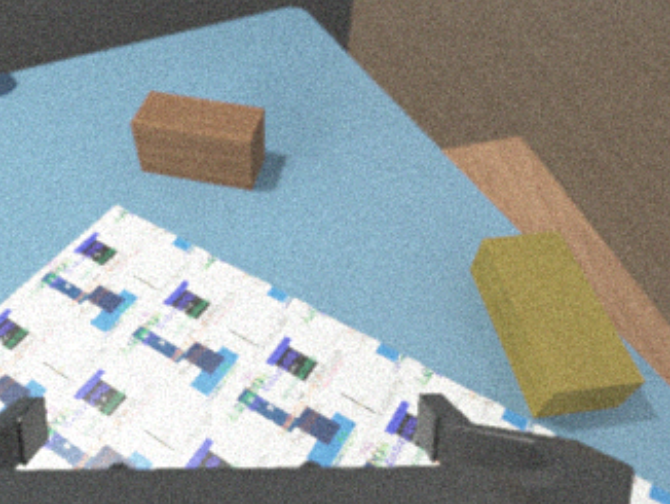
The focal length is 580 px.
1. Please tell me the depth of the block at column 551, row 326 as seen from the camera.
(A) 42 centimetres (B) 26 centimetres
B
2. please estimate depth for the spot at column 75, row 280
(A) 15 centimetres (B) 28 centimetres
B
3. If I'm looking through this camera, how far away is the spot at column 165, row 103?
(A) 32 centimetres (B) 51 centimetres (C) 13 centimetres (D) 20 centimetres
A
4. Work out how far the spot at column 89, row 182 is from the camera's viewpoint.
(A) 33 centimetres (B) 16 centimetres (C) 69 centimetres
A
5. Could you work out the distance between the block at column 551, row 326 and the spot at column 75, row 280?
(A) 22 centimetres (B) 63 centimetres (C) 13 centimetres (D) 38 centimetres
A
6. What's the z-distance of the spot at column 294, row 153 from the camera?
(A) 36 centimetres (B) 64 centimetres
A
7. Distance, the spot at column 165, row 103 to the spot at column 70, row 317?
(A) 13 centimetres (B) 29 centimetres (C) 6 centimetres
A
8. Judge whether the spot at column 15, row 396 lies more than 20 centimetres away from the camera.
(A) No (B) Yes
B
